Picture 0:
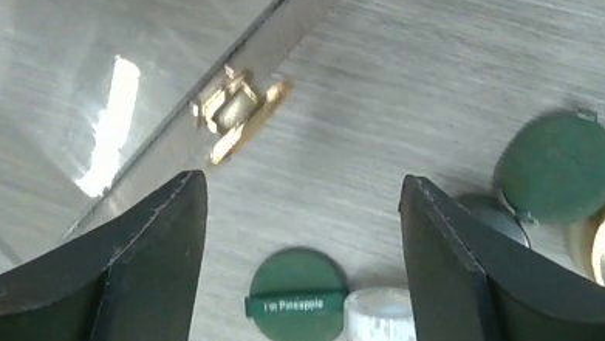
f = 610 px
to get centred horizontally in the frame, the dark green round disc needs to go left.
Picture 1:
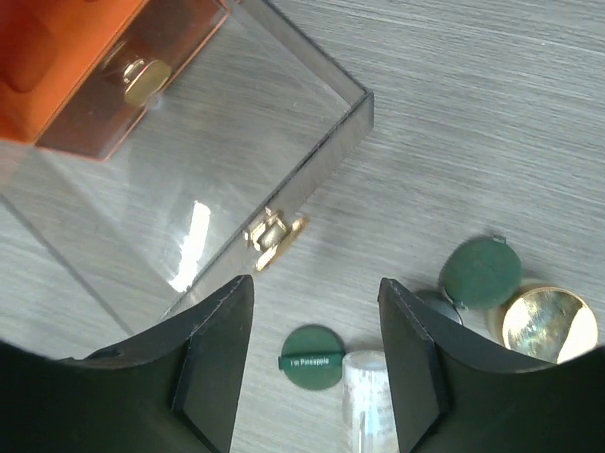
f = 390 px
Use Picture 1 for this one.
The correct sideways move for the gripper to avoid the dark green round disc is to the left.
